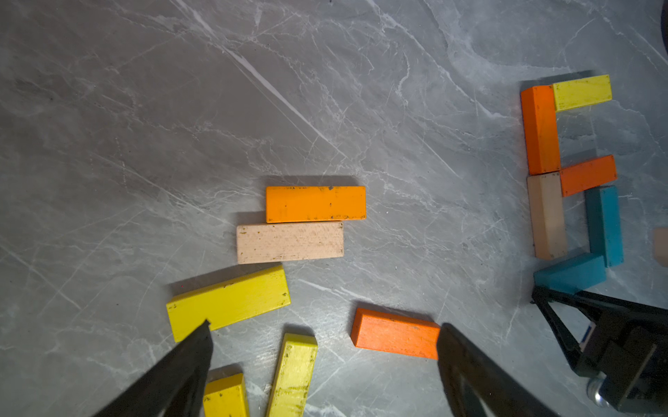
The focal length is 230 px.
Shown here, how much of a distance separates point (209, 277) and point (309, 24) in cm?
22.6

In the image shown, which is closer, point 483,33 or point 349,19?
point 349,19

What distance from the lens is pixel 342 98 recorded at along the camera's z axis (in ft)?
0.712

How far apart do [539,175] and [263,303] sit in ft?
1.022

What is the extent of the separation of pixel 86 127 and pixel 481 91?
36.1 centimetres

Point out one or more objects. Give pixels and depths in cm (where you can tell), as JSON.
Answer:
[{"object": "teal plank", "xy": [606, 226]}, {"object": "tan plank", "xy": [547, 214], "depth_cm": 25.8}, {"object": "orange plank", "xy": [540, 130], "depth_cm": 25.6}]

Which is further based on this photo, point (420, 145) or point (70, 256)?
point (420, 145)

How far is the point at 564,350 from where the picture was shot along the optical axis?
0.226 meters

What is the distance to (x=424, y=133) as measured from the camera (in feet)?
0.776

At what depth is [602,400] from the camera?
28.4 centimetres

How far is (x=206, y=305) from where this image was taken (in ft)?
0.593

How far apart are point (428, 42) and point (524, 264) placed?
252mm

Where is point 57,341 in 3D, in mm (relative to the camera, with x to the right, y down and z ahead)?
(-196, 94, 170)

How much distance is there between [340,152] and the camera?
217 millimetres

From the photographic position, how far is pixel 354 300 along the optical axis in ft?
0.727

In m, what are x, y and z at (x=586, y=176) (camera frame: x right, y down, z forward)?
(0.301, -0.031, 0.270)

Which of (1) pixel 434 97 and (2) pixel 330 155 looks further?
(1) pixel 434 97

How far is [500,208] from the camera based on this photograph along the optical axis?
258 millimetres
